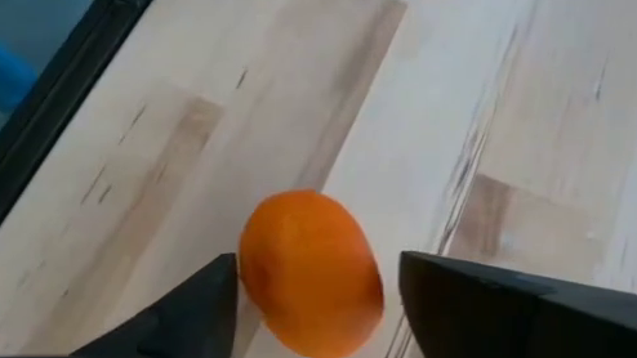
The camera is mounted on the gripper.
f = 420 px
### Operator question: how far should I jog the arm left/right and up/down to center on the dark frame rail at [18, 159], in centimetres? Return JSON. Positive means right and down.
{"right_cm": -10.4, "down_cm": -1.7}

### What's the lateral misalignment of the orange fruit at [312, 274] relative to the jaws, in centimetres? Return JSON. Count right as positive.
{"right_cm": -0.3}

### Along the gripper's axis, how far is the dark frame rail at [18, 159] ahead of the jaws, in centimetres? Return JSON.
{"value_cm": 4.6}

